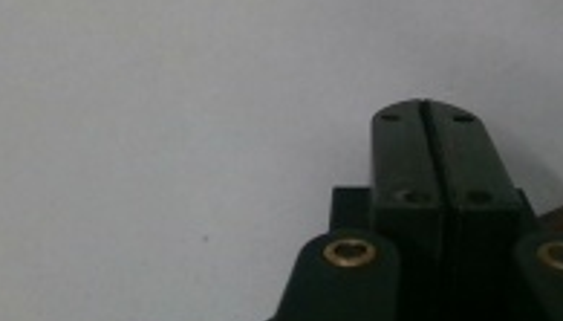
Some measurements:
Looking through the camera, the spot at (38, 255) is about 12.9 cm away.
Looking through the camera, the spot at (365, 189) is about 8.9 cm away.
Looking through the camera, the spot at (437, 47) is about 11.8 cm away.
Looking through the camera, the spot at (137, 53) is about 13.5 cm away.
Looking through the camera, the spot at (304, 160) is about 12.0 cm away.
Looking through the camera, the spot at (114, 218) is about 12.7 cm away.
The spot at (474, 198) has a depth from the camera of 7.4 cm.
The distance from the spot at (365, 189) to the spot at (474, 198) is 1.9 cm.
